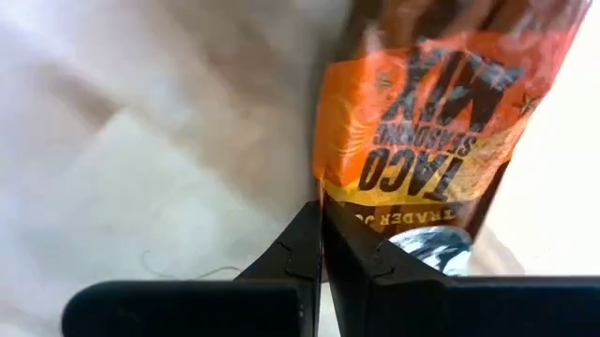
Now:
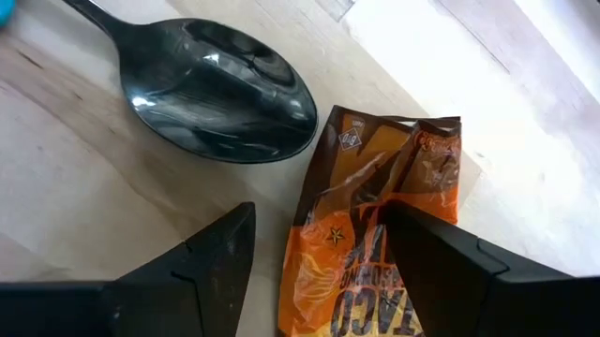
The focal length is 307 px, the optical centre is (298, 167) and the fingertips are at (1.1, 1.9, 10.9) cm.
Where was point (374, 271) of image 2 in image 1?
[420, 131]
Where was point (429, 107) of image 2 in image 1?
out of view
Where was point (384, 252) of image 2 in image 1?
[439, 112]
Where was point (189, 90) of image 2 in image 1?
out of view
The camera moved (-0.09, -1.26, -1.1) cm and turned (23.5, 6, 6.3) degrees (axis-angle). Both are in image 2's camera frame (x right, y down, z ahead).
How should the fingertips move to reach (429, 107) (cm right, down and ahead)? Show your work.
Match in image 1: out of view, so can't triangulate
Depth by eye: about 13.8 cm
Right of the camera = (x - centre x) * depth / focal length = (429 - 298) * 13.8 / 307 = 5.9 cm
Down from the camera = (y - centre y) * depth / focal length = (107 - 167) * 13.8 / 307 = -2.7 cm
Offset = (right, down, depth) - fingertips = (5.9, -2.7, 13.8) - (1.1, 1.9, 10.9) = (4.8, -4.6, 2.9) cm
Would closing now pinch that exact spot? no
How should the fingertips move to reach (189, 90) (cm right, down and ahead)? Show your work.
Match in image 1: out of view, so can't triangulate
Depth by eye: about 9.4 cm
Right of the camera = (x - centre x) * depth / focal length = (189 - 298) * 9.4 / 307 = -3.3 cm
Down from the camera = (y - centre y) * depth / focal length = (90 - 167) * 9.4 / 307 = -2.4 cm
Offset = (right, down, depth) - fingertips = (-3.3, -2.4, 9.4) - (1.1, 1.9, 10.9) = (-4.4, -4.3, -1.5) cm
Would closing now pinch that exact spot? no
